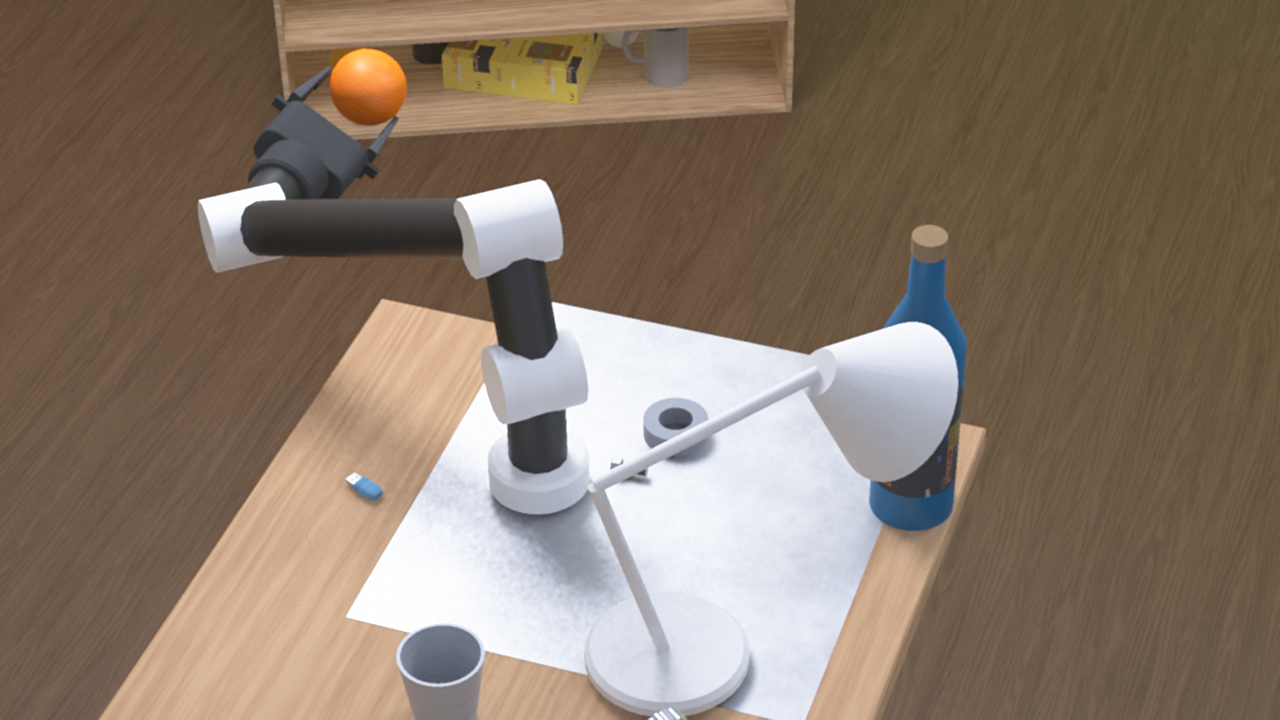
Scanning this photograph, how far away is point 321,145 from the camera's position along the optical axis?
2.73 metres

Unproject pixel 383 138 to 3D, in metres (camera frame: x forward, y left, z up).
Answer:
(2.801, 0.260, 0.224)

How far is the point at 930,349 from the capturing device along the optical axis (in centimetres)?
222.2

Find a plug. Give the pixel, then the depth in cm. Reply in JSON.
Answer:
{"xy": [365, 487], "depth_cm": 250.2}

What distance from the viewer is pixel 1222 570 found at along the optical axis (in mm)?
3578

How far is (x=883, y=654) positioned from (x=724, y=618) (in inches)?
5.44

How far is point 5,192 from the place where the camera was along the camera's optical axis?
4.24 meters

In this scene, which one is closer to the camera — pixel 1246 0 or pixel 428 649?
pixel 428 649

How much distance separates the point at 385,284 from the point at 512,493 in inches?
63.90

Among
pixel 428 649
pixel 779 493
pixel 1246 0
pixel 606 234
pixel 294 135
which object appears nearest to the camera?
pixel 428 649

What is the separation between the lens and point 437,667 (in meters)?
2.29

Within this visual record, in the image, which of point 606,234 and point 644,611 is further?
point 606,234

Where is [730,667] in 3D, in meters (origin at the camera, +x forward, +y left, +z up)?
(2.313, -0.076, -0.257)

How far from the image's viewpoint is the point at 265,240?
2.59m

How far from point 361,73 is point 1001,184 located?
5.396 feet

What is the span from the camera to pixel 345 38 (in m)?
4.24

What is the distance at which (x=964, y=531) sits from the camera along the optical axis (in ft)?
11.94

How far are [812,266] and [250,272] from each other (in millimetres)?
829
